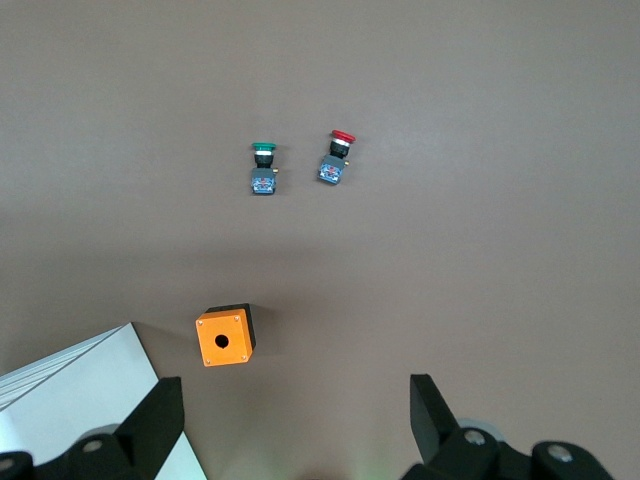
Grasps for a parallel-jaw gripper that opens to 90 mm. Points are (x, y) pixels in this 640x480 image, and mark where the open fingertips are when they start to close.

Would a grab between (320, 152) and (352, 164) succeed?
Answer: Yes

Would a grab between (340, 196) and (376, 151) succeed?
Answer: No

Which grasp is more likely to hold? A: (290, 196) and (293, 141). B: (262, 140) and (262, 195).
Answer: B

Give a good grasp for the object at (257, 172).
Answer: [[248, 168], [283, 168]]

